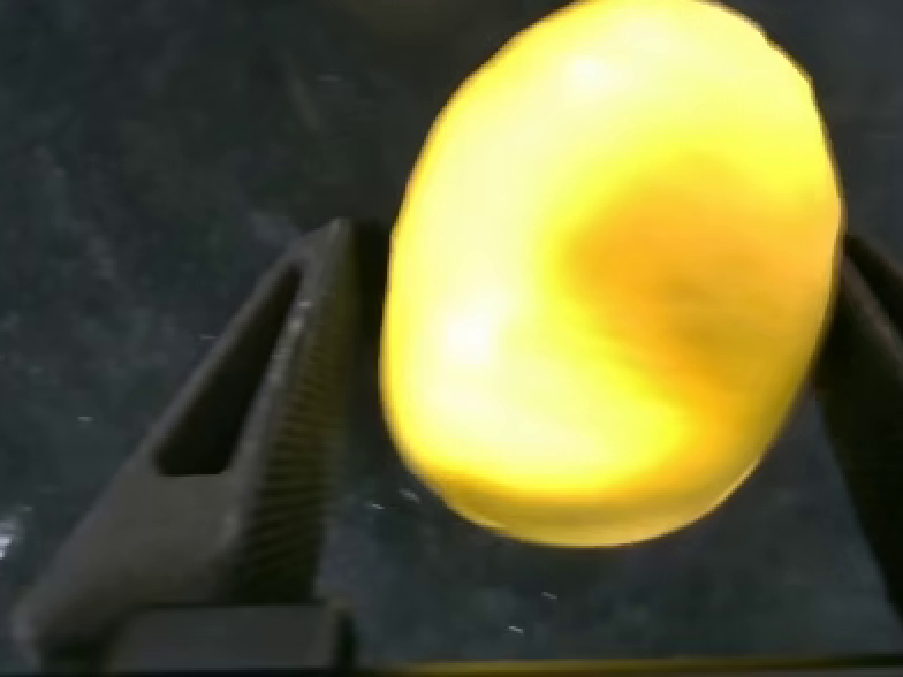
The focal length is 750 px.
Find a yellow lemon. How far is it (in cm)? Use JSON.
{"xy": [620, 229], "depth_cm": 8.2}
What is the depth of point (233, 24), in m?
0.123
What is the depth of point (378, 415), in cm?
13.6
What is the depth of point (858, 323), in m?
0.093
